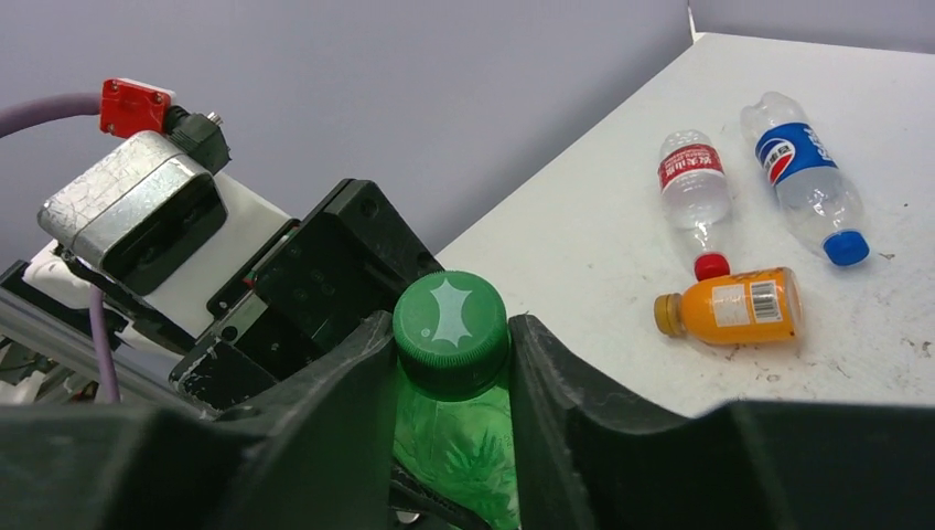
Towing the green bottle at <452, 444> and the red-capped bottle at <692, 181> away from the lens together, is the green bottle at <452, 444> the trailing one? Yes
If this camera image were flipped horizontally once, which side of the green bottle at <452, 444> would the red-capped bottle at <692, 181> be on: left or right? Left
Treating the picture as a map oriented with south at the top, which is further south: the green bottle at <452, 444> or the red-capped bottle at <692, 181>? The red-capped bottle
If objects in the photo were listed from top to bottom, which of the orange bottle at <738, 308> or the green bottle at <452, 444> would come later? The green bottle
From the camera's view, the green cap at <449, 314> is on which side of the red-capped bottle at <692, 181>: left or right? Left
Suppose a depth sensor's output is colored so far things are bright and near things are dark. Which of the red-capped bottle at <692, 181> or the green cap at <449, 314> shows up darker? The green cap
